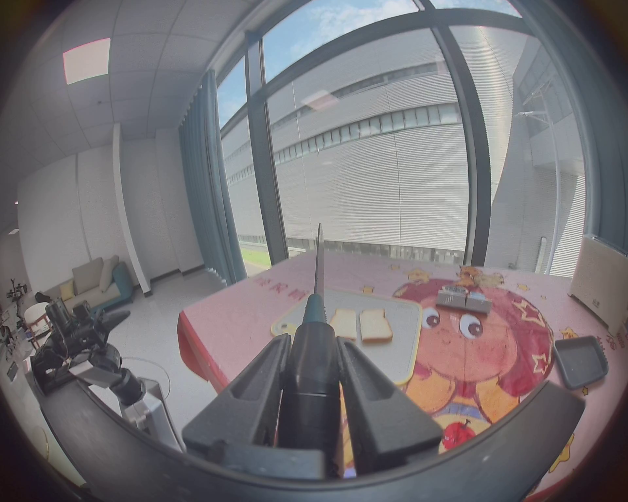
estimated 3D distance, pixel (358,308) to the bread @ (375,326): 2.9 inches.
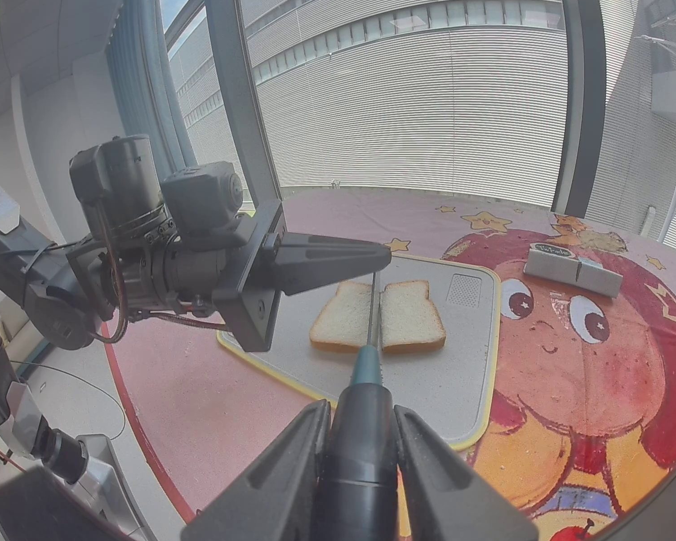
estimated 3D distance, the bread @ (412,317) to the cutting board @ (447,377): 2.1 inches.
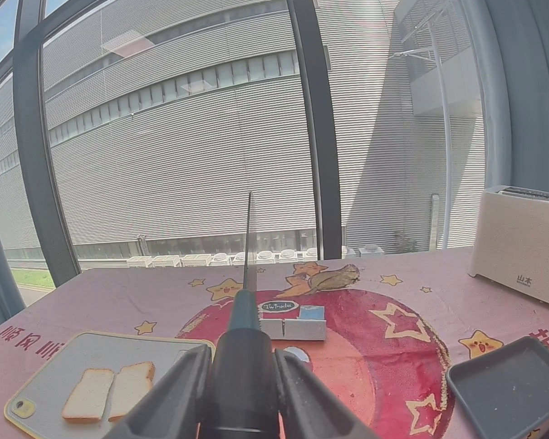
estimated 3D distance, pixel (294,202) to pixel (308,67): 18.4 inches.
